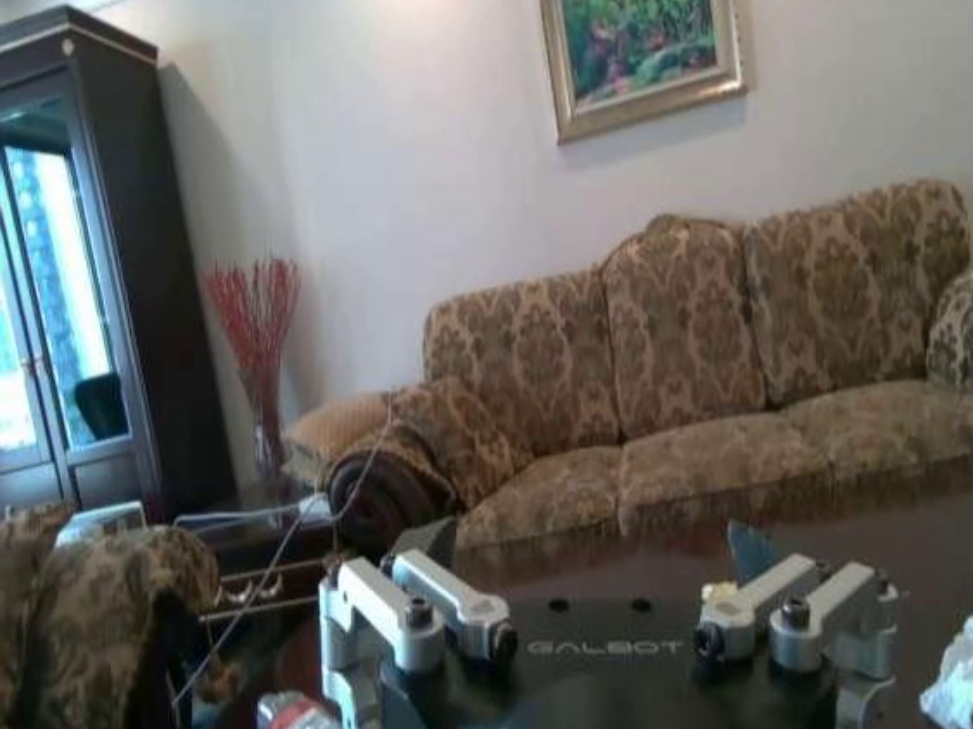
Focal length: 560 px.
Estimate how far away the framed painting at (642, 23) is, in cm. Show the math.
True span ≈ 79.2 cm
Edges: (544, 37), (736, 11)
Span in pixels = sqrt((736 - 544)^2 + (37 - 11)^2) = 194 px
Distance from the camera = focal length * true span / span in pixels = 560 * 79.2 / 194 = 228.6 cm
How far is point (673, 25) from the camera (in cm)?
232.1
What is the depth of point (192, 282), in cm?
265.0
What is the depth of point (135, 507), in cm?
215.6
